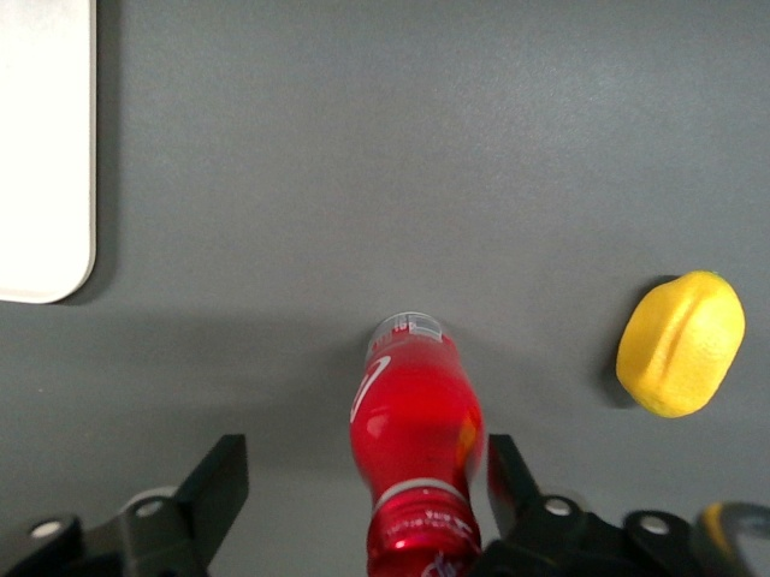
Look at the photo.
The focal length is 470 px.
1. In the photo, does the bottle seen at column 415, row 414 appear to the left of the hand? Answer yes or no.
No.
